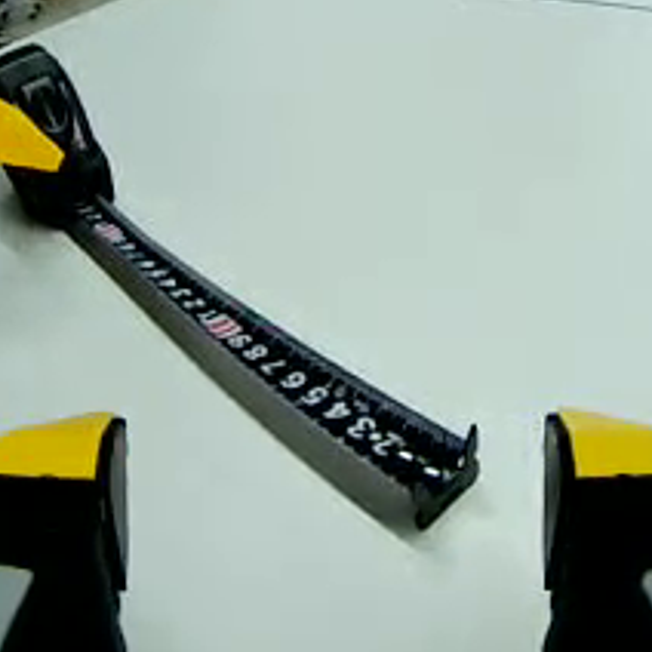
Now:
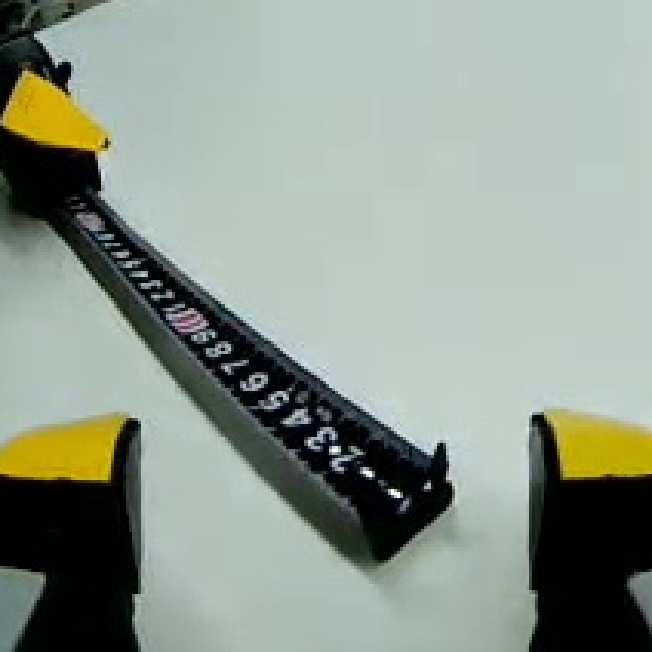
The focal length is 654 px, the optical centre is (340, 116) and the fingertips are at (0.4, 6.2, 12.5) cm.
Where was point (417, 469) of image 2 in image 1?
[450, 450]
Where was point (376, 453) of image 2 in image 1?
[413, 438]
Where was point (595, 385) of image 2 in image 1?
[596, 379]
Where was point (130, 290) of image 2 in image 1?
[162, 298]
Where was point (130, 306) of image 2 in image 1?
[162, 312]
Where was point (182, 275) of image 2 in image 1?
[210, 283]
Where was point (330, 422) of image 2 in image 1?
[368, 413]
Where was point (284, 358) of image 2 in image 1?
[318, 358]
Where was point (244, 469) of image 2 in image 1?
[290, 457]
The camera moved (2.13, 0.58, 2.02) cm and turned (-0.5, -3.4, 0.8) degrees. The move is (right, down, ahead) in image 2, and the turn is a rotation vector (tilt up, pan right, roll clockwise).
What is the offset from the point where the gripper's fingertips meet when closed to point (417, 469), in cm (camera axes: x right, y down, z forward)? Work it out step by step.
In image 1: (450, 450)
Lens distortion: too large to triangulate
Depth by eye ≈ 12.5 cm
Right of the camera ≈ 1.6 cm
Down from the camera ≈ 7.6 cm
From the fingertips = (right, down, depth) - fingertips = (1.6, 7.6, 12.5) - (0.4, 6.2, 12.5) = (1.2, 1.4, 0.0) cm
Is that point where the fingertips would close? maybe
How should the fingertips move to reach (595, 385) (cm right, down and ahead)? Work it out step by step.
In image 1: (596, 379)
Lens distortion: too large to triangulate
Depth by eye ≈ 15.1 cm
Right of the camera ≈ 6.6 cm
Down from the camera ≈ 7.0 cm
From the fingertips = (right, down, depth) - fingertips = (6.6, 7.0, 15.1) - (0.4, 6.2, 12.5) = (6.2, 0.8, 2.6) cm
Is that point where the fingertips would close? no
